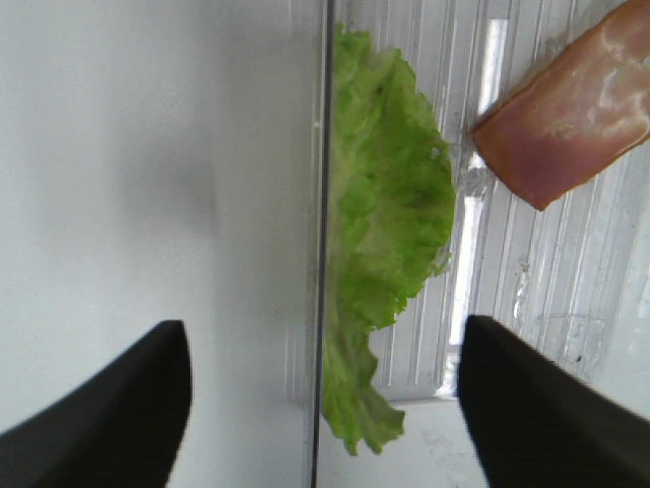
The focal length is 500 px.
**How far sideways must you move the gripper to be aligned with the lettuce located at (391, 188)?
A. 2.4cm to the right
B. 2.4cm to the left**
A.

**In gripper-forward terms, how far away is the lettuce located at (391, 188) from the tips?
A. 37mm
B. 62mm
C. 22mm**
B.

